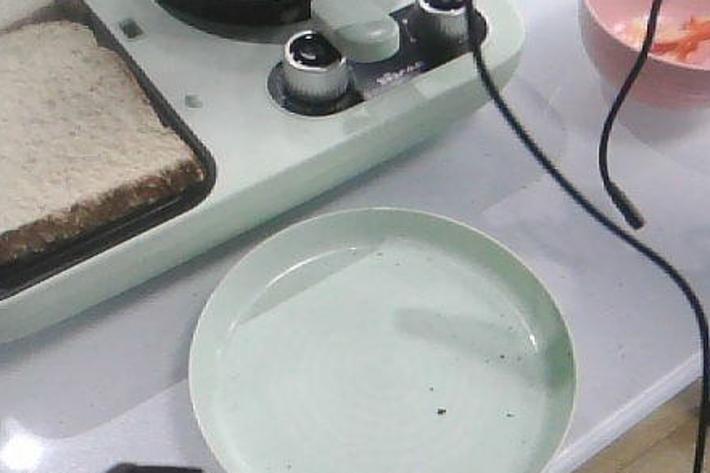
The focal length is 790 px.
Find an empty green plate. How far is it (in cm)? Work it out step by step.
Location: (382, 374)
Opposite edges: (189, 376), (577, 376)
Size in the image = 577 - 189 = 388 px
Real size ≈ 18.5 cm
Depth = focal length · real size / size in the image = 790 · 18.5 / 388 = 37.7 cm
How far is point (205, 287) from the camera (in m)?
0.421
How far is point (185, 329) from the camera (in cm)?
40.8
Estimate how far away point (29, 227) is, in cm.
34.5
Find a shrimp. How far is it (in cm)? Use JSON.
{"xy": [691, 31], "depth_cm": 50.1}
